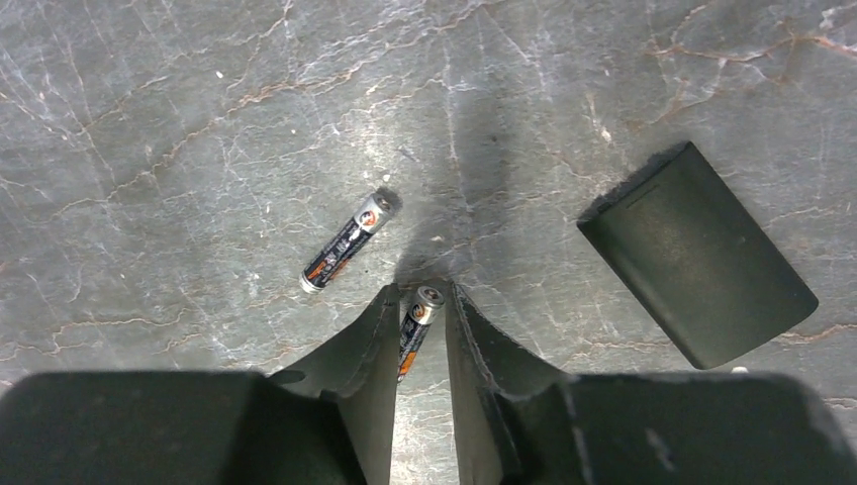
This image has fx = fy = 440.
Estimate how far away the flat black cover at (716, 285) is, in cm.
13.2
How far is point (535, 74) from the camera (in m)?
0.126
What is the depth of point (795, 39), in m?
0.114
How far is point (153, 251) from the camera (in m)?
0.166
